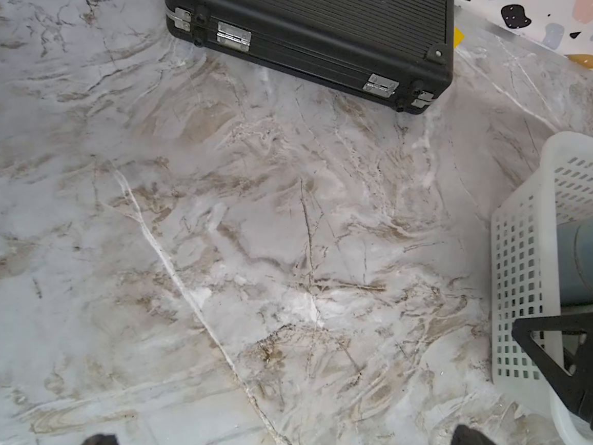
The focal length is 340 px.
Q: i need the depth for the spot at pixel (87, 41)
A: Approximately 34.4 cm.
Q: i need the depth for the spot at pixel (400, 9)
A: Approximately 38.0 cm.
Q: i need the depth for the spot at pixel (16, 432)
A: Approximately 24.4 cm.
Q: i need the depth for the spot at pixel (204, 314)
A: Approximately 30.3 cm.
Q: i need the depth for the spot at pixel (15, 156)
A: Approximately 29.8 cm.
Q: i need the depth for the spot at pixel (305, 14)
A: Approximately 34.8 cm.
Q: Distance, the spot at pixel (305, 14) to the spot at pixel (400, 9)?
A: Approximately 10.7 cm.
